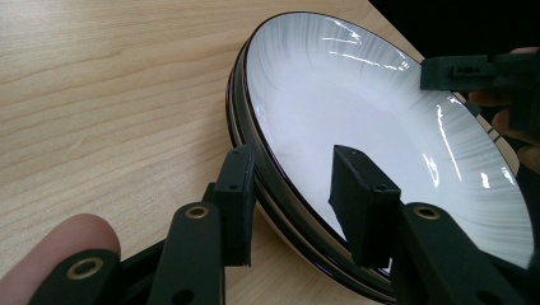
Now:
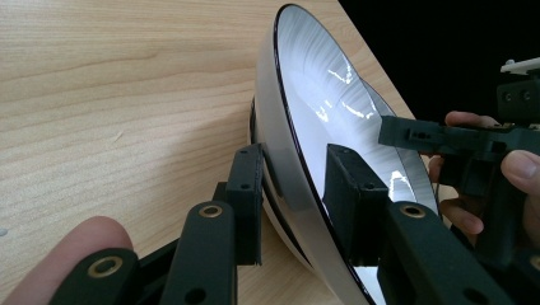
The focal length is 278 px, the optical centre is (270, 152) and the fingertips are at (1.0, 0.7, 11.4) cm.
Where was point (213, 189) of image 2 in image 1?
[204, 189]
